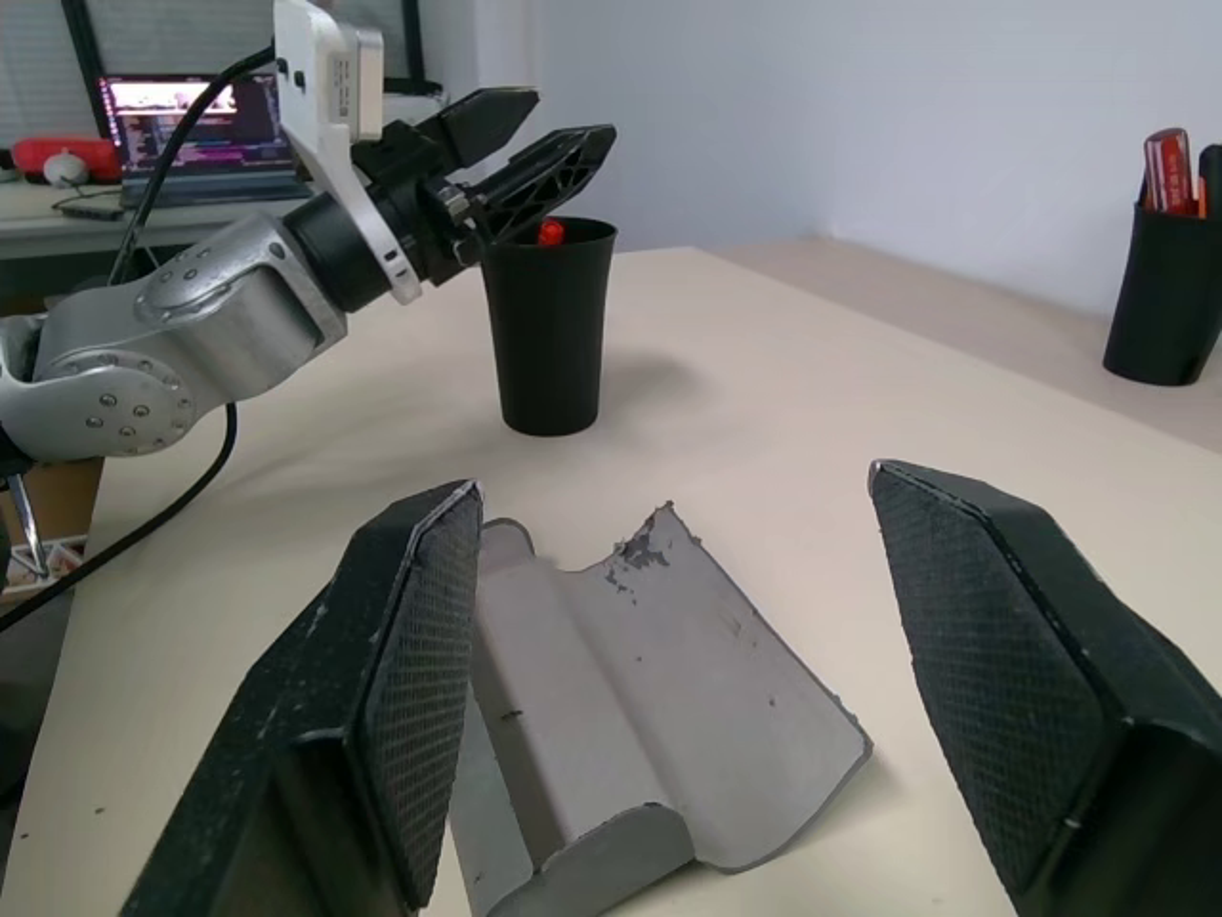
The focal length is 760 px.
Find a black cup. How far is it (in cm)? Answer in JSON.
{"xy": [531, 329], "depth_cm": 40.5}
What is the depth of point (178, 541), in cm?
34.8
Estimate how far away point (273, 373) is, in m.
0.311
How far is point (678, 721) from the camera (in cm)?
24.5
